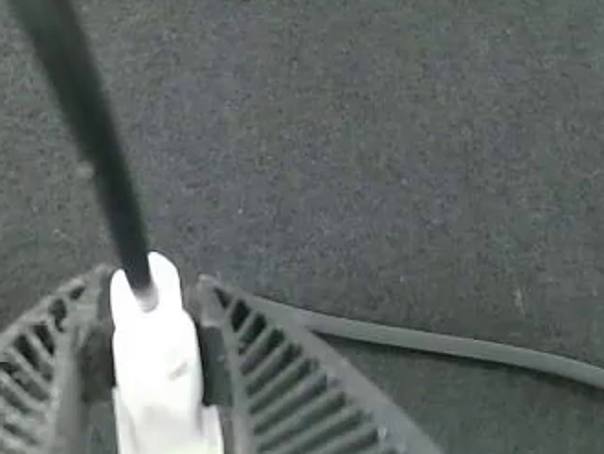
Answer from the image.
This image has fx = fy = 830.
The spot at (325, 293) has a depth from the camera of 22 cm.
Looking at the spot at (138, 96) and the small white plug located at (158, 405), the camera sits closer to the small white plug located at (158, 405).
The photo places the spot at (436, 307) at a depth of 22 cm.
The estimated depth of the spot at (4, 184) from the camera is 22 cm.
The spot at (507, 438) sits 21 cm from the camera.
Judging by eye, the spot at (195, 225) is 22 cm from the camera.
